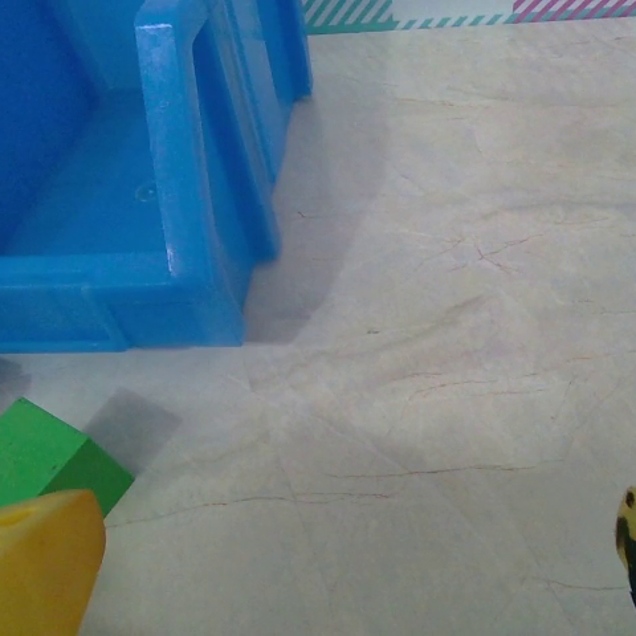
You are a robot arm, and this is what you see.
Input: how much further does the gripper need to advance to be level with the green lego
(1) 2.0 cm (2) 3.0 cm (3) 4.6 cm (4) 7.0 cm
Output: (3)
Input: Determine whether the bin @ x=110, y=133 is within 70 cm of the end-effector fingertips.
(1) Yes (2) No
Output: (1)
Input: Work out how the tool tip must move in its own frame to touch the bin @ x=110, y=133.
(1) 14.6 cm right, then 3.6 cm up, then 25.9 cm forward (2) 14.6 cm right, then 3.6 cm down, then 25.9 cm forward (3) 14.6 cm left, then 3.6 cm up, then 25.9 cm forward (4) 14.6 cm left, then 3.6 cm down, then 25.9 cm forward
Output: (3)
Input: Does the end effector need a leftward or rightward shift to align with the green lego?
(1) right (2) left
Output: (2)
